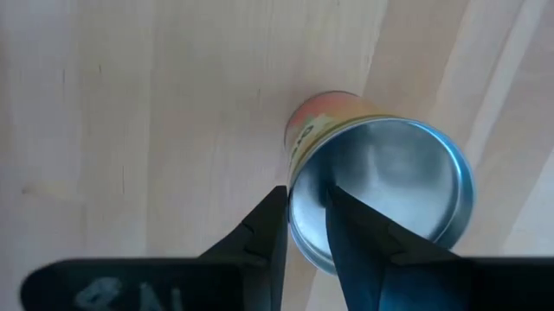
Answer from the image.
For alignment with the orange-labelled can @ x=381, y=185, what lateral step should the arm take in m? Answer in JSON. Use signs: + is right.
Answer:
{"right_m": 0.035}
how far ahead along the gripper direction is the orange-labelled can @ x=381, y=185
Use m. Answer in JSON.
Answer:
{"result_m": 0.014}
